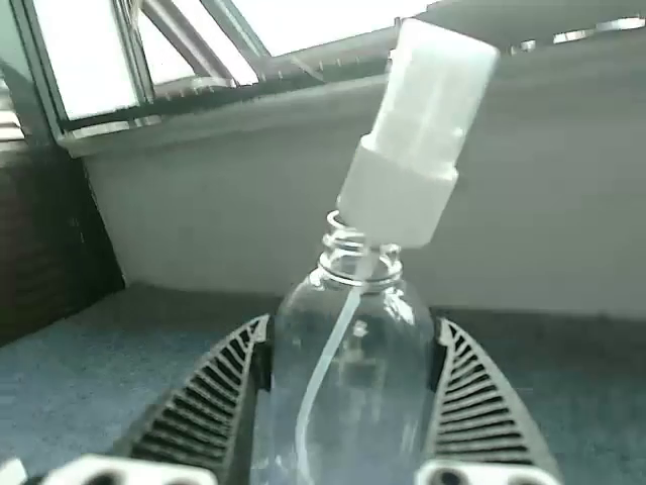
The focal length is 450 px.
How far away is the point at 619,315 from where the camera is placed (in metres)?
0.420

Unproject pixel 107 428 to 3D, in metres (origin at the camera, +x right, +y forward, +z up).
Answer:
(-0.201, 0.406, -0.165)

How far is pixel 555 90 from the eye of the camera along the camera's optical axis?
0.375 metres

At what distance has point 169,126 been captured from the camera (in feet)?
1.927

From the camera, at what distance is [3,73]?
2.050ft

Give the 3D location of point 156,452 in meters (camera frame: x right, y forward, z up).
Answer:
(-0.030, 0.076, -0.035)

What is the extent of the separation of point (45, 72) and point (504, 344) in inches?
27.36

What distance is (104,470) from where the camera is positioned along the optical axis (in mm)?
66

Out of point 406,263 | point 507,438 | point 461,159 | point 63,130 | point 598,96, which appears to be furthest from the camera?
point 63,130

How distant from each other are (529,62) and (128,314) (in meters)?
0.579

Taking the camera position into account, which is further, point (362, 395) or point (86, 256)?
point (86, 256)

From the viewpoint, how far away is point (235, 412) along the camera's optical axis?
89mm

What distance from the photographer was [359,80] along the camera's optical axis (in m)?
0.455

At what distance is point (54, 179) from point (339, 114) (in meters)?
0.450

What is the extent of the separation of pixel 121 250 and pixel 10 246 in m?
0.183

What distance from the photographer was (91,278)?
71.0cm

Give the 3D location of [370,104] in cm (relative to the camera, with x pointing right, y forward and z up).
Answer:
(3.7, 45.6, 13.9)

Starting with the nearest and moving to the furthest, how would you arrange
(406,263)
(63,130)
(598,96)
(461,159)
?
(598,96) < (461,159) < (406,263) < (63,130)

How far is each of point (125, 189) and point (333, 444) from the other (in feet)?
2.285

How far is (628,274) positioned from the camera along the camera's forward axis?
1.332 ft

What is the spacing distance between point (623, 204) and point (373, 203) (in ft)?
1.239

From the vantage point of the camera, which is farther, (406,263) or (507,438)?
(406,263)

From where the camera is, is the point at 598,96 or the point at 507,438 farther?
the point at 598,96
